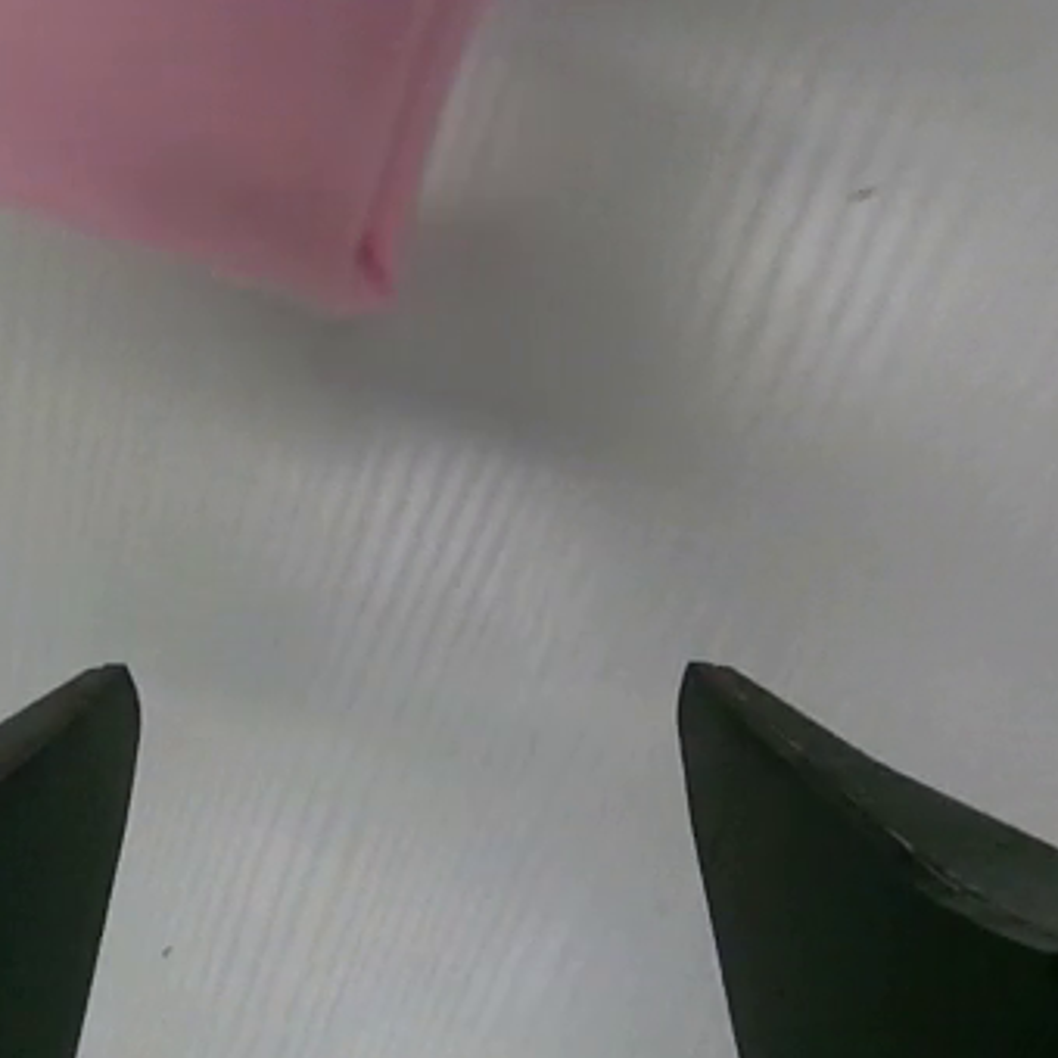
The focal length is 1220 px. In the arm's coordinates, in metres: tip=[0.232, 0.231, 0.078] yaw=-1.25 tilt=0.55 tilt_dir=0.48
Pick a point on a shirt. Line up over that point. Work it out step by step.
Shirt: pixel (35, 10)
Where the gripper would land: (442, 513)
Error right in the picture ≈ -0.064 m
Error up in the picture ≈ 0.082 m
Picture right, in the arm's axes = (cos(yaw), sin(yaw)) = (cos(-1.25), sin(-1.25)) = (0.315, -0.949)
Picture up, in the arm's axes = (-sin(yaw), cos(yaw)) = (0.949, 0.315)
Move = error right × picture right + error up × picture up = -0.064 × (0.315, -0.949) + 0.082 × (0.949, 0.315) = (0.058, 0.087) m
Goal = tip + move = (0.232, 0.231) + (0.058, 0.087) = (0.290, 0.318) m
Distance to move = √(0.058² + 0.087²) = 0.105 m
Lined up before moving (within 0.02 m)? 0.105 ≥ 0.02, so no
